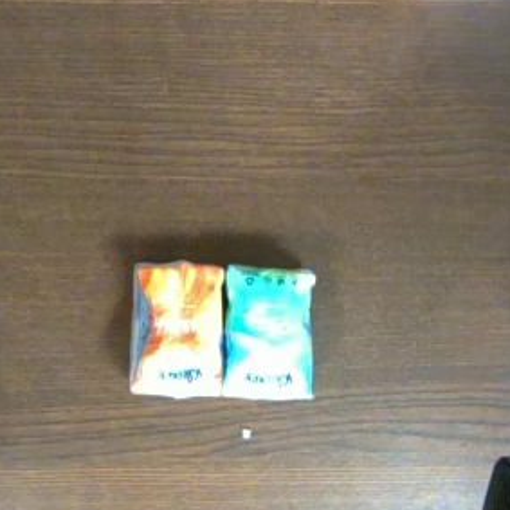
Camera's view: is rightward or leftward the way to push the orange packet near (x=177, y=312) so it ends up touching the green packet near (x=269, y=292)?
rightward
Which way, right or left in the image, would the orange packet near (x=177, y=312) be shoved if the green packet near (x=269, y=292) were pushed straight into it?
left
